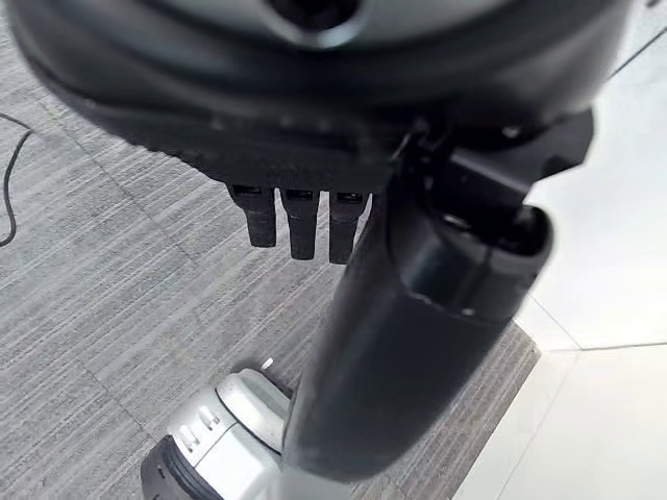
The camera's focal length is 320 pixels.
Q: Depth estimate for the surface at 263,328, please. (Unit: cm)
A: I'd say 61.3 cm.
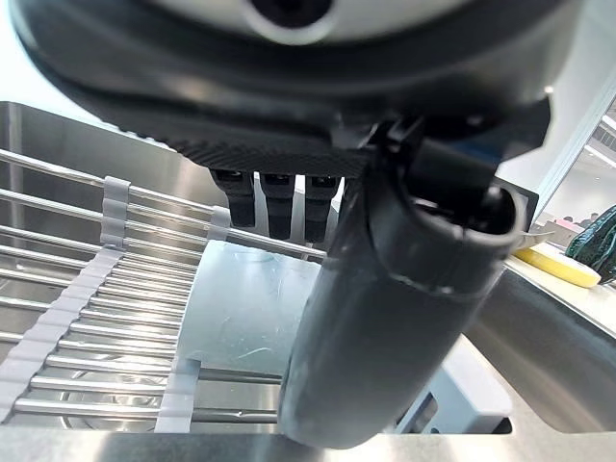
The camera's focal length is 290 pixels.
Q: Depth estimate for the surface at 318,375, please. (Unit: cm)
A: I'd say 7.3 cm.
